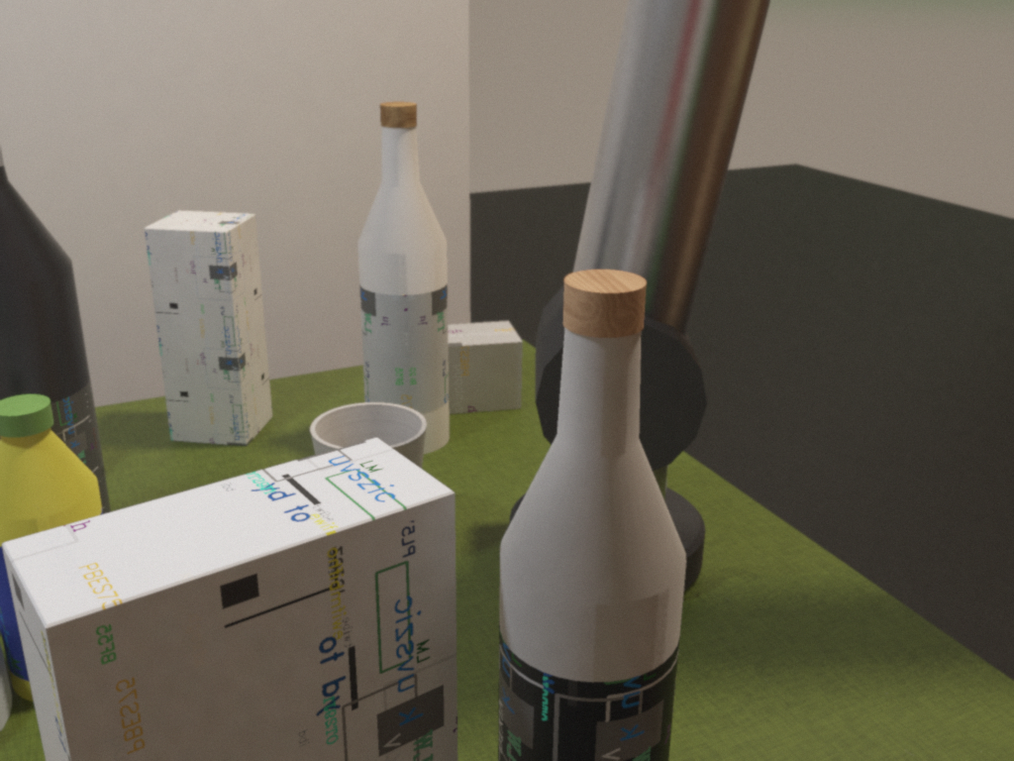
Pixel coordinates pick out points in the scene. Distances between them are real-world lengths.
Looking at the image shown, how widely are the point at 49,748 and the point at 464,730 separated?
0.26m

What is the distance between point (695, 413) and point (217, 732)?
37.3 centimetres

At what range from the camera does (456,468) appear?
0.90m

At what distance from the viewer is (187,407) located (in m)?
0.92

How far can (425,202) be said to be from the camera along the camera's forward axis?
0.86m

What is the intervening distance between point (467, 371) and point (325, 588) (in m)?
0.61

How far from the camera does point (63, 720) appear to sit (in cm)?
34.0

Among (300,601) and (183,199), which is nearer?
(300,601)

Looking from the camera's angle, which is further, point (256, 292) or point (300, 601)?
point (256, 292)

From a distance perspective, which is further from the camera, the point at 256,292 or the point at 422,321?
the point at 256,292

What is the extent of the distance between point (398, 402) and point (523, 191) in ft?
16.25

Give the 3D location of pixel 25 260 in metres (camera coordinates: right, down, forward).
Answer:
(-0.283, -0.071, 0.603)

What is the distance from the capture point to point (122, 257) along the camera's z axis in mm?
1146

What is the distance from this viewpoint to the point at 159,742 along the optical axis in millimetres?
366

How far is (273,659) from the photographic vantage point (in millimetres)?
384

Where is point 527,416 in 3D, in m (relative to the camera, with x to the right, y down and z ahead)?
(0.020, 0.035, 0.998)

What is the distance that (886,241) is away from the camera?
4776 millimetres
